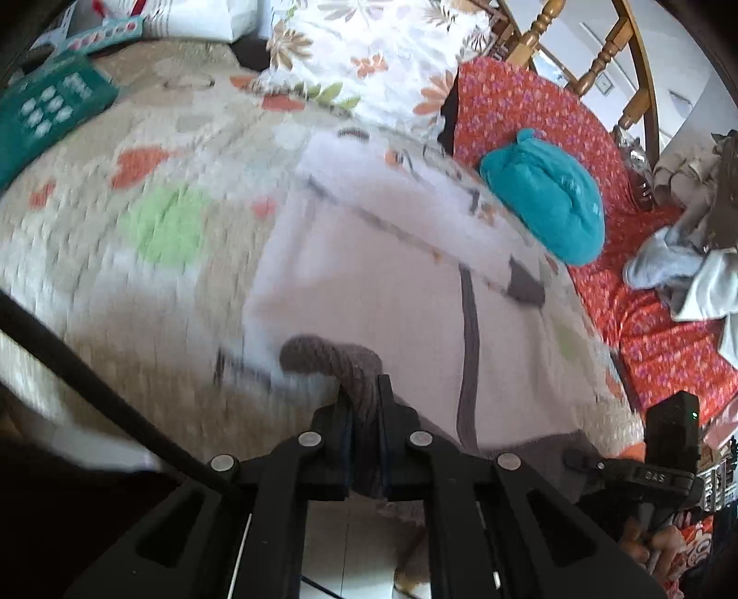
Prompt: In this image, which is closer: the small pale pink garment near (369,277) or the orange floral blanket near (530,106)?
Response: Closer: the small pale pink garment

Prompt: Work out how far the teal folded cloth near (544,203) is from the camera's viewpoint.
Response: The depth is 50.7 centimetres.

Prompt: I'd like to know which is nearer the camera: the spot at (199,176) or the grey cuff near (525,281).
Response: The spot at (199,176) is the nearer one.

